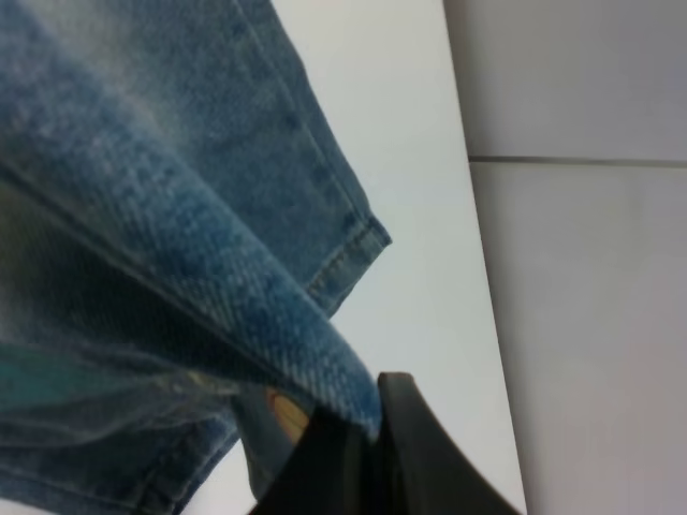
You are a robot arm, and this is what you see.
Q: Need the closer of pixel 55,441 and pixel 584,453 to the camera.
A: pixel 55,441
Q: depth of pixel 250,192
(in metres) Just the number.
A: 0.29
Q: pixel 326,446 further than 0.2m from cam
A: Nope
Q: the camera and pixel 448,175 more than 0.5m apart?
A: Nope
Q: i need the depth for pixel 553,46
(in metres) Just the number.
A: 0.33
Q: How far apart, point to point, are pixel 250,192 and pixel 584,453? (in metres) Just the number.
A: 0.30
